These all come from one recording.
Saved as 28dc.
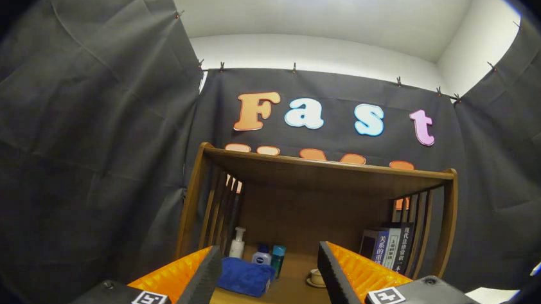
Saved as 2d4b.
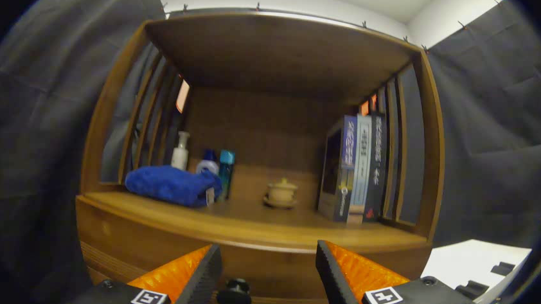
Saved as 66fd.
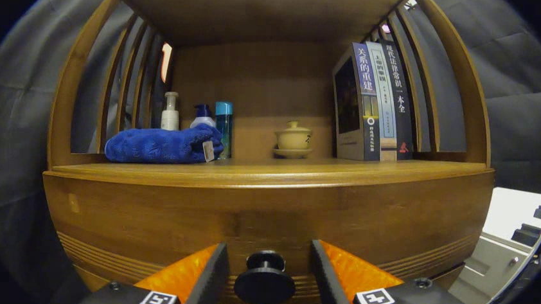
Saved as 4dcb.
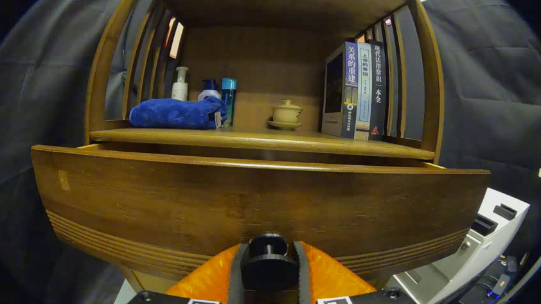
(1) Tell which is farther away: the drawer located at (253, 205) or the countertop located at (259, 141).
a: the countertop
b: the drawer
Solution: a
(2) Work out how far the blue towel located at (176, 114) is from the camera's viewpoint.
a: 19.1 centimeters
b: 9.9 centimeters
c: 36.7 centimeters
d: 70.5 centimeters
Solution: c
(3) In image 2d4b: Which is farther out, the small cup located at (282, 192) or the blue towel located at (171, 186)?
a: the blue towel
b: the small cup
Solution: b
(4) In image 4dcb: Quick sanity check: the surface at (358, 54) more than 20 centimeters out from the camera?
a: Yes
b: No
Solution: a
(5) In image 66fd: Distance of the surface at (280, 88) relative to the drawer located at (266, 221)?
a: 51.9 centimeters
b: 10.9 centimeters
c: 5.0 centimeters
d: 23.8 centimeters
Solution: a
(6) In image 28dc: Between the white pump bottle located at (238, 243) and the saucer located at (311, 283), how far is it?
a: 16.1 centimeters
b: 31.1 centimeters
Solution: b
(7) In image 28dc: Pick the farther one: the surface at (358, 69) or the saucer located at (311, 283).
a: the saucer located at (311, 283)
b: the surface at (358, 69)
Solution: b
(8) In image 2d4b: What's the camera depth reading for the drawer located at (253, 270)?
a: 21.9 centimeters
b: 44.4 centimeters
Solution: a
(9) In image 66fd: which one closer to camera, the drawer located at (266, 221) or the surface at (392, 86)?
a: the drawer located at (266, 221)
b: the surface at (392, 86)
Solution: a
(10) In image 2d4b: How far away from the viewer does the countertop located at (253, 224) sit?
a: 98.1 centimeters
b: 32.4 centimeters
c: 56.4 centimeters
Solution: b
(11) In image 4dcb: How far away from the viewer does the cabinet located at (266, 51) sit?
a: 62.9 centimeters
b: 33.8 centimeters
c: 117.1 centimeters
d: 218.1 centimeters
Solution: a
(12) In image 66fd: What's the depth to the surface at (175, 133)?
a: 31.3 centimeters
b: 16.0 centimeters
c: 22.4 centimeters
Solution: a
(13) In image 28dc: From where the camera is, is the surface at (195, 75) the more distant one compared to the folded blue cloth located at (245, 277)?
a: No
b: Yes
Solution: b
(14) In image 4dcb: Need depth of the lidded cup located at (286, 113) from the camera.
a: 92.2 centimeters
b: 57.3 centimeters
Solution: b
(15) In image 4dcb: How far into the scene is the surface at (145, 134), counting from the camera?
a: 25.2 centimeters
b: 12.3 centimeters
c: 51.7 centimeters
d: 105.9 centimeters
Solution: a
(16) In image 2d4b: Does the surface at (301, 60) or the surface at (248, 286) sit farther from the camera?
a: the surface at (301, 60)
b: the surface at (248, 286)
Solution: a
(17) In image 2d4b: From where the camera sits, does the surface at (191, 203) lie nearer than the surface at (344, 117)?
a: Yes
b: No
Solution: a
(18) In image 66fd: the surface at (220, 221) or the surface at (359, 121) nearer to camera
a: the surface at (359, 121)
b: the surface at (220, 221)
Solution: b
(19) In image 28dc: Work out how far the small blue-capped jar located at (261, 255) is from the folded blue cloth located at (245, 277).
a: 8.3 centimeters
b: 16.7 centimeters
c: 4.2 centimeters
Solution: b
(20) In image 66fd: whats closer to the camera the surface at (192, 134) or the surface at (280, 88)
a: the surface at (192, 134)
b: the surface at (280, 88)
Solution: a
